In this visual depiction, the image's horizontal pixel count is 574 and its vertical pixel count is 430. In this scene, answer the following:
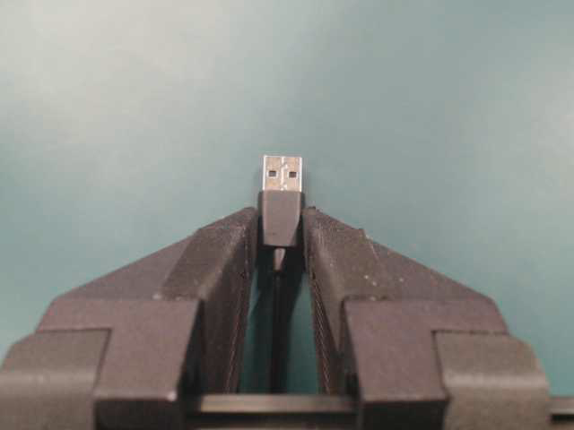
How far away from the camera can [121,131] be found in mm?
159

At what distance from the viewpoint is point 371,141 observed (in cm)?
16.2

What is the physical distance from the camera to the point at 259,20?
0.582 ft

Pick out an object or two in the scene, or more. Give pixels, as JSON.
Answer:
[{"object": "USB cable", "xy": [282, 215]}]

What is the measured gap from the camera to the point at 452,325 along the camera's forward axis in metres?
0.081

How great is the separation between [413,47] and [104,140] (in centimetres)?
9.5

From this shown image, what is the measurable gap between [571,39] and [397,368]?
152 mm

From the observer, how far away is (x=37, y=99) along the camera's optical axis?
161 mm

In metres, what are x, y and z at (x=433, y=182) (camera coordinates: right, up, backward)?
(0.041, 0.011, -0.160)

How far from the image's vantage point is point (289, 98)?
0.544 feet

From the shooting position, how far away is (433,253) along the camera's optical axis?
0.155m

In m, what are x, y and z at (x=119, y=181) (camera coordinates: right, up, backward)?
(-0.044, 0.011, -0.156)

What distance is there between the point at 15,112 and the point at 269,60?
0.072 meters

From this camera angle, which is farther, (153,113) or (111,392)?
(153,113)

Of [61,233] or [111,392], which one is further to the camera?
[61,233]

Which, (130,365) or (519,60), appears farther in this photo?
(519,60)

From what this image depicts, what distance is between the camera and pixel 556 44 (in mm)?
180

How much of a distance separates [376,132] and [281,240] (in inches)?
1.59
